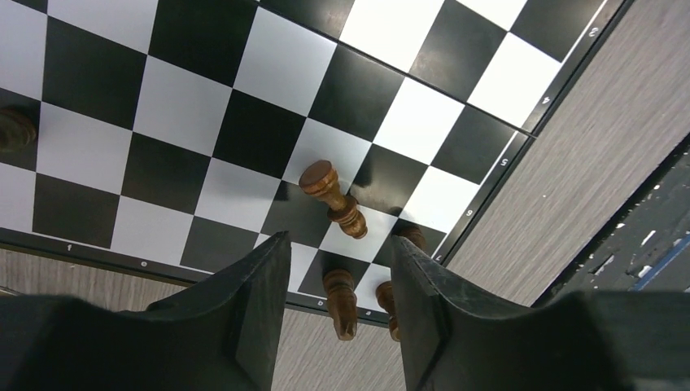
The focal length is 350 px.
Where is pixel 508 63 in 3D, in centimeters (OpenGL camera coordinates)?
(7.1, 5.7, -15.1)

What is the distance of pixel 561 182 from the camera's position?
0.682 ft

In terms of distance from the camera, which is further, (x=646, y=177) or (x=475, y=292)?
(x=646, y=177)

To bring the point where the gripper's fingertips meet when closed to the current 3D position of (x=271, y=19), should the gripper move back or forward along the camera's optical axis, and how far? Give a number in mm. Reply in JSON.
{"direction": "back", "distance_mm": 20}

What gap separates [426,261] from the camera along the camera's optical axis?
4.21 inches

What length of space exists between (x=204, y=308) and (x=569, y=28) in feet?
0.57

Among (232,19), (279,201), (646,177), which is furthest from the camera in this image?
(646,177)

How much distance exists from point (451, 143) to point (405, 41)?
0.05 m

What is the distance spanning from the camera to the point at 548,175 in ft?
0.67

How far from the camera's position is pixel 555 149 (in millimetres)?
196

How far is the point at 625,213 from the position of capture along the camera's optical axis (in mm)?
229

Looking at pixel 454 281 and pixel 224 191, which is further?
pixel 224 191

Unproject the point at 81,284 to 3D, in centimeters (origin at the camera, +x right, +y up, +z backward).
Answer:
(-14.7, -4.9, -19.4)

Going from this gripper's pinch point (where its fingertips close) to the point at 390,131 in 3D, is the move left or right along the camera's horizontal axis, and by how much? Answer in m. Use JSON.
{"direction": "right", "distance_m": 0.024}

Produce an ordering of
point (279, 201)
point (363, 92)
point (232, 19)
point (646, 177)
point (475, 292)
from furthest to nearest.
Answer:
point (646, 177), point (279, 201), point (363, 92), point (232, 19), point (475, 292)

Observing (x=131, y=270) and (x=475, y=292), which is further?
(x=131, y=270)

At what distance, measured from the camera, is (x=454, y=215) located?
18.8 centimetres

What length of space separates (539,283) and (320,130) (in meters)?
0.20

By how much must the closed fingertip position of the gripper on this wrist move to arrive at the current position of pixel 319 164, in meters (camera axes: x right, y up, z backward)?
(-0.008, 0.032, -0.008)

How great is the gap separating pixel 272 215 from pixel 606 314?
0.15 metres

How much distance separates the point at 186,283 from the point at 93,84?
103 mm

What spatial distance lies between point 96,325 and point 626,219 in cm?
28.8

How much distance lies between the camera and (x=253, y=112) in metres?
0.14

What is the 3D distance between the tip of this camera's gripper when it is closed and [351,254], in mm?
44

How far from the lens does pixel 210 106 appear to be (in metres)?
0.14

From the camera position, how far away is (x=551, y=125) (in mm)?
188

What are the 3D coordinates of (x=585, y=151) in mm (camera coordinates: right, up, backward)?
(137, 26, -199)
